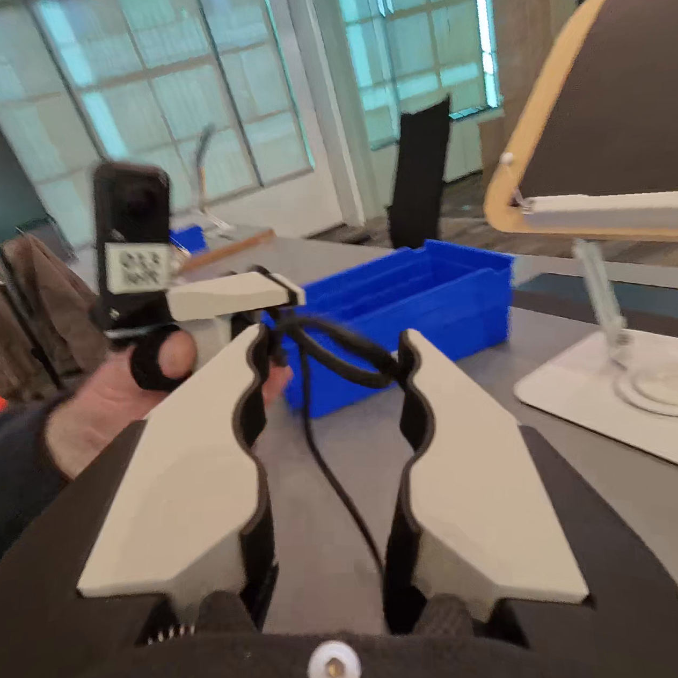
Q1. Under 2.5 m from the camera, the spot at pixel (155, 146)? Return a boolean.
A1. False

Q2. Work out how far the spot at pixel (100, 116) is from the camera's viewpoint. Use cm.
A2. 454.1 cm.

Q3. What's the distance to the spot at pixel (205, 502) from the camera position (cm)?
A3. 7.1 cm.

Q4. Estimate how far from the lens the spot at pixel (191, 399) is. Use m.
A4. 0.097 m.

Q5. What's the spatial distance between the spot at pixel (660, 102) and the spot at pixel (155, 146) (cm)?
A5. 534.0 cm.

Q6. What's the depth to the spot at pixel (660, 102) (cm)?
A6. 32.4 cm.

